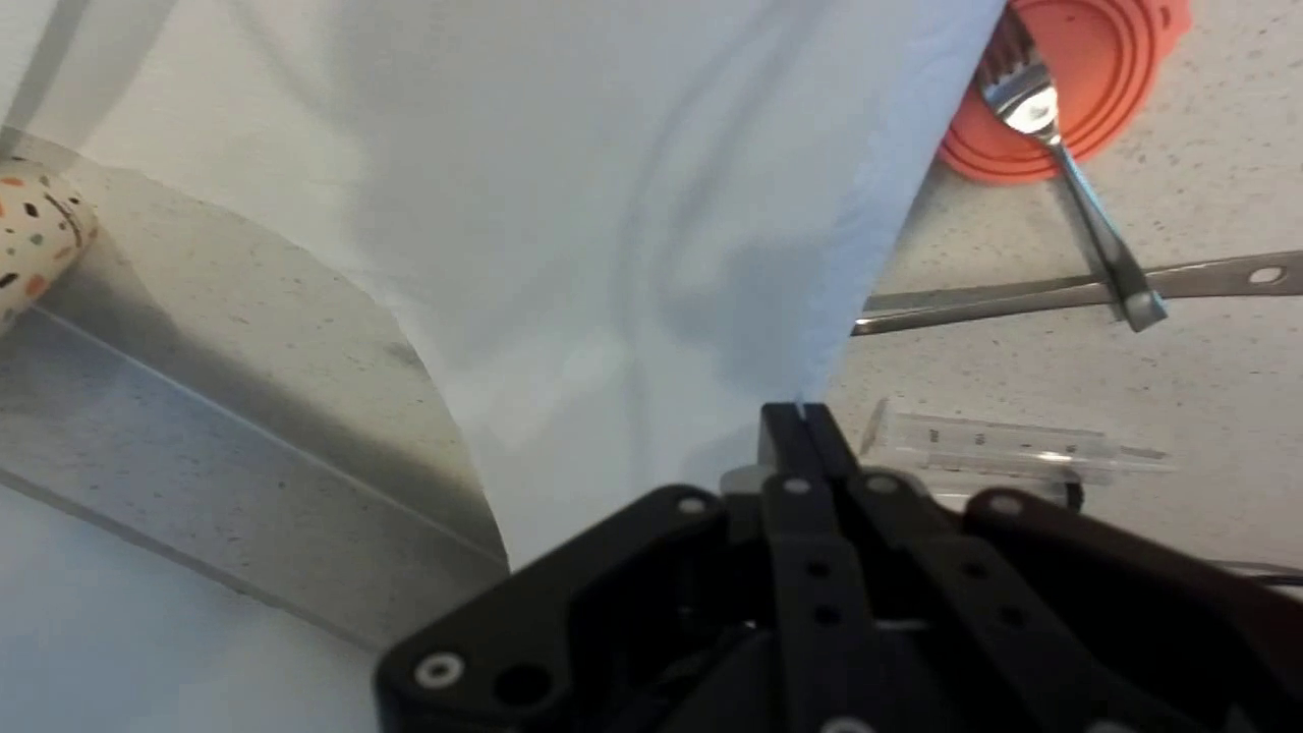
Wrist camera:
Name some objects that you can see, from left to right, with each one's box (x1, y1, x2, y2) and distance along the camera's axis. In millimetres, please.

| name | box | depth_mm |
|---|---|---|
| speckled white cup | [0, 159, 99, 332] | 371 |
| metal utensil handle | [852, 250, 1303, 336] | 362 |
| orange silicone lid | [939, 0, 1192, 184] | 302 |
| metal fork | [975, 6, 1167, 332] | 306 |
| metal utensil handle | [1046, 142, 1167, 332] | 378 |

